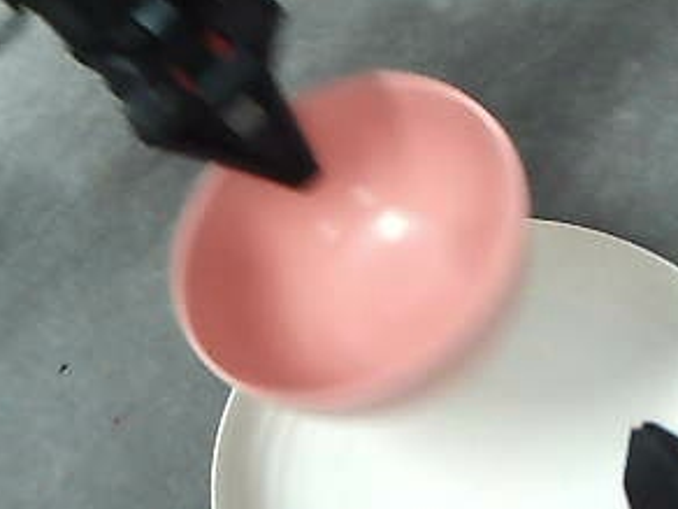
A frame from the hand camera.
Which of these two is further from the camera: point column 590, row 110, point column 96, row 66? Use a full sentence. When point column 590, row 110 and point column 96, row 66 are compared by camera distance, the farther is point column 590, row 110.
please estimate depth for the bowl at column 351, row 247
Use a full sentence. As far as I can tell, the bowl at column 351, row 247 is 38.6 centimeters from the camera.
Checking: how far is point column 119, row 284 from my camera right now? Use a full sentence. Seen from the camera, point column 119, row 284 lies at a depth of 49.5 centimeters.
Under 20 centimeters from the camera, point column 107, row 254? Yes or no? No.
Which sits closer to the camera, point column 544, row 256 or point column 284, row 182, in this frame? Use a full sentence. Weighing point column 544, row 256 against point column 284, row 182 for camera distance, the nearer is point column 284, row 182.
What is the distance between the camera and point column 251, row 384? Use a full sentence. Relative to the camera, point column 251, row 384 sits at a depth of 34.1 centimeters.
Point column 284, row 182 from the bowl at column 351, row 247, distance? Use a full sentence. A straight line from point column 284, row 182 to the bowl at column 351, row 247 would be 3.8 centimeters long.
